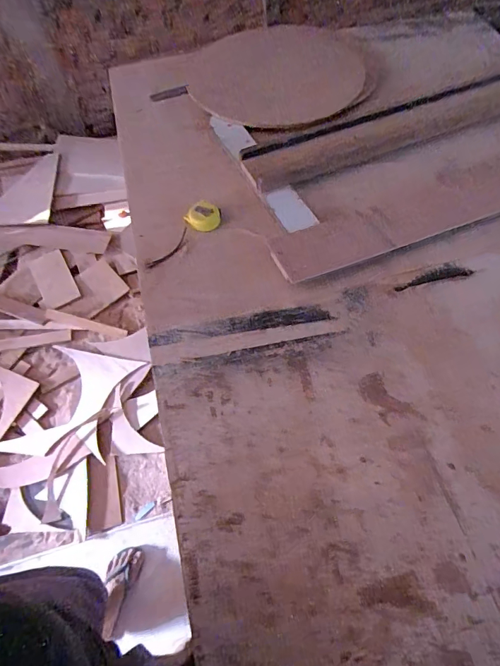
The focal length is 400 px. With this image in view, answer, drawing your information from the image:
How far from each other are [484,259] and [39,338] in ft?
5.334

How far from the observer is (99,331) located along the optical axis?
1721 mm

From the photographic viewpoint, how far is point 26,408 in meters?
1.565

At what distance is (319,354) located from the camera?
71.8 centimetres

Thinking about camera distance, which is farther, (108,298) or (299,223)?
(108,298)

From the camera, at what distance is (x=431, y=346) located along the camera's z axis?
0.718 meters

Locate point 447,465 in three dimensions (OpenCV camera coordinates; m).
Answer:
(0.314, 0.212, 0.600)

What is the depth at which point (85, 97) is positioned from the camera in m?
1.852

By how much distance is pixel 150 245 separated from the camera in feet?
6.452

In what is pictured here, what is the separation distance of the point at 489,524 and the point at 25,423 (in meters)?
1.537

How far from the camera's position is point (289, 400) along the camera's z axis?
0.680 meters

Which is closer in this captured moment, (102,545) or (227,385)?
(227,385)

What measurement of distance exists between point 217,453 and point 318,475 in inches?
6.51

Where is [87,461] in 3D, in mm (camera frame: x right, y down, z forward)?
(-573, 457, 1428)

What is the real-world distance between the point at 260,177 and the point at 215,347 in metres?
0.447

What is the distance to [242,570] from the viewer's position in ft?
1.786

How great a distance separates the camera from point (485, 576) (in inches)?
20.06

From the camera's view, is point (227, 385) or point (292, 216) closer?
point (227, 385)

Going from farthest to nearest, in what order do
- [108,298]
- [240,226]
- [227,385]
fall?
[108,298], [240,226], [227,385]

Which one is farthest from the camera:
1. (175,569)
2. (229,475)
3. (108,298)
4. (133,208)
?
(133,208)

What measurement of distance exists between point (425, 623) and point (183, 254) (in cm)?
76.1

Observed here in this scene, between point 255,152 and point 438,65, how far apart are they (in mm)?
555

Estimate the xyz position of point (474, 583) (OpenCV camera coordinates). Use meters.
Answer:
(0.308, 0.343, 0.506)
